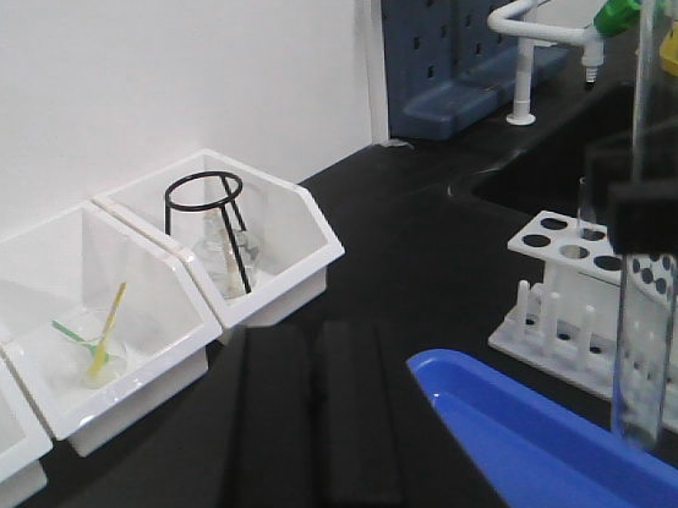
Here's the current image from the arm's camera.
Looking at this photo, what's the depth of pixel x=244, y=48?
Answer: roughly 73.1 centimeters
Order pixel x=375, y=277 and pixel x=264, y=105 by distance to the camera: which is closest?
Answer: pixel x=375, y=277
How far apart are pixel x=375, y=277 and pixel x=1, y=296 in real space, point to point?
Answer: roughly 38.8 centimeters
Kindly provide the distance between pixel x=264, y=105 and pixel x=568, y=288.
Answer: roughly 45.2 centimeters
